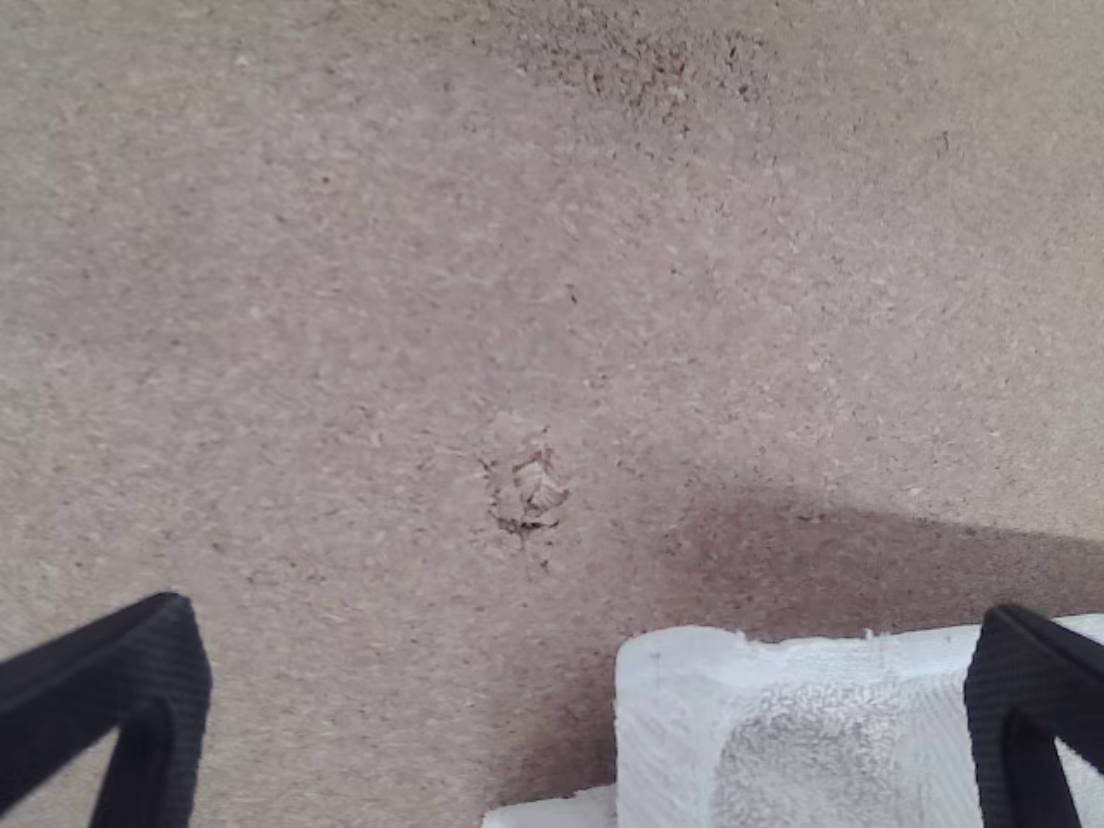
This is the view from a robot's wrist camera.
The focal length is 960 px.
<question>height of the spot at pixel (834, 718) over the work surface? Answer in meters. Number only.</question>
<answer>0.015</answer>
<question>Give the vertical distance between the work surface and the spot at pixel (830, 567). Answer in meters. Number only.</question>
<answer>0.000</answer>
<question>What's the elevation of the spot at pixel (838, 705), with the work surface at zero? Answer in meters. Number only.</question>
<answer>0.015</answer>
